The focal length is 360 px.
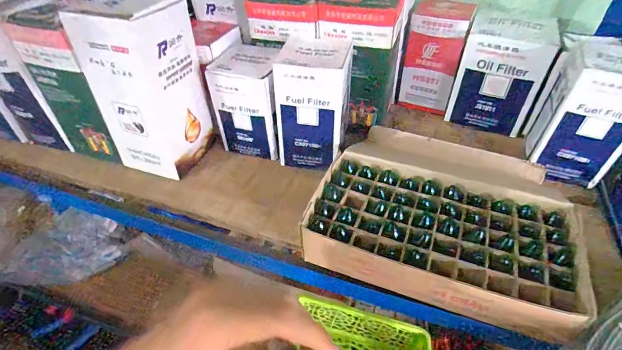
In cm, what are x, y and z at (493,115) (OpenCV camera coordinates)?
(28.0, -9.1, 54.6)

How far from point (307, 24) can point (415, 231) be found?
0.964ft

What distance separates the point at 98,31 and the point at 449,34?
45.6 cm

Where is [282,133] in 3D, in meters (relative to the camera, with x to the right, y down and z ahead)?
(-0.039, -0.057, 0.487)

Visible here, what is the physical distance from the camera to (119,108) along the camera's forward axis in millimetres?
447

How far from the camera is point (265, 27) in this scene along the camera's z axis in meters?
0.485

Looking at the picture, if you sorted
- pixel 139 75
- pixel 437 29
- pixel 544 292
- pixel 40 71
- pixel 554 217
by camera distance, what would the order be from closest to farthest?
pixel 544 292 → pixel 554 217 → pixel 139 75 → pixel 40 71 → pixel 437 29

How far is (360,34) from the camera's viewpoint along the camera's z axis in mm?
458

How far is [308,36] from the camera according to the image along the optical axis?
0.472m

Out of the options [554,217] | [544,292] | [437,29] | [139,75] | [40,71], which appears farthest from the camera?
[437,29]

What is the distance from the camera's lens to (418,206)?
1.273 ft

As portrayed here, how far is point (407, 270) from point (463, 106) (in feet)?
1.076

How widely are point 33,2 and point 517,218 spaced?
63.0cm

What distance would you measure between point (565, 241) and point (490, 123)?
25.6 centimetres

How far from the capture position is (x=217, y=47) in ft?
1.616

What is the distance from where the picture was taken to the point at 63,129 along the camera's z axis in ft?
1.746

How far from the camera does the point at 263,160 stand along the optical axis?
0.528 metres

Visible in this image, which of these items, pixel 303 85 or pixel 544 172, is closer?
pixel 303 85

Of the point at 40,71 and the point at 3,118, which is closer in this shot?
the point at 40,71

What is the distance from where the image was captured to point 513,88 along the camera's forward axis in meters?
0.509

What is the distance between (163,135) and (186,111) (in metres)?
0.046

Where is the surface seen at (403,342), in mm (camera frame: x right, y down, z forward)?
(195, 352, 748)
